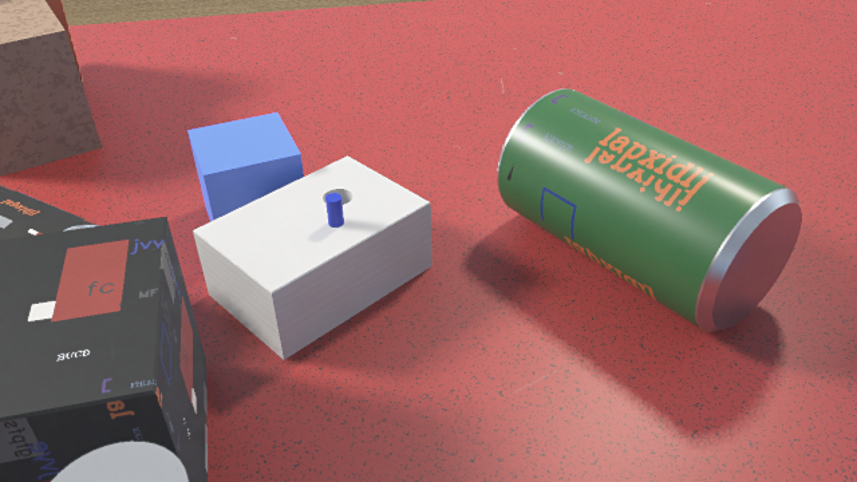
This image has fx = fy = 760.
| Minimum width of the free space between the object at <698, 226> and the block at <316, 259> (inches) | 1.6 |
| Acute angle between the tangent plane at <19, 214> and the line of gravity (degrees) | 86 |
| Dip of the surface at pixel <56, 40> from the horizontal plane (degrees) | 89 |
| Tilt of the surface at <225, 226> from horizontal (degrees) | 0 |
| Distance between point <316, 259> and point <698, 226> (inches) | 5.9 |
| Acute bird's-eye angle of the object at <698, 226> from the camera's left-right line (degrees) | 51 |
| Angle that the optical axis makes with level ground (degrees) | 37 |
